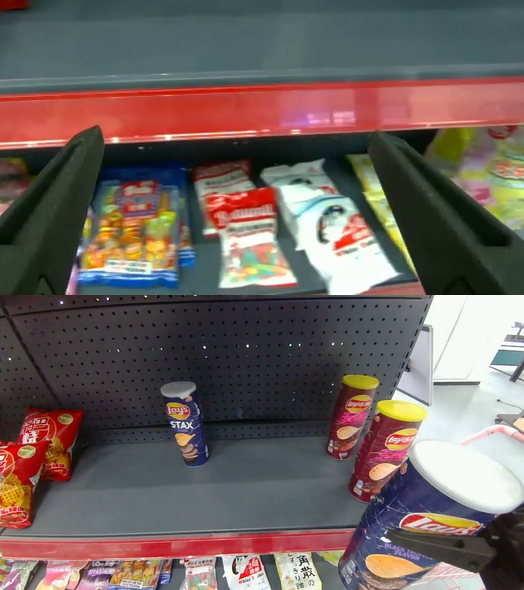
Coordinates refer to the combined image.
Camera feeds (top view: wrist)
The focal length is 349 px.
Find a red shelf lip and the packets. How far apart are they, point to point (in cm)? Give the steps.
Red shelf lip: at (214, 113), depth ~ 25.8 cm
Packets: at (245, 234), depth ~ 57.8 cm
Gap in the image plane ~ 17.2 cm
Depth gap = 57.8 - 25.8 = 32.0 cm
Distance = sqrt(gap in the image plane**2 + depth gap**2) = sqrt(17.2**2 + 32.0**2) = 36.3 cm
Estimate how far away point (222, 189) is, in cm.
64.8
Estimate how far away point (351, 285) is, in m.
0.529
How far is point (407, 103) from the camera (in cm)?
26.8
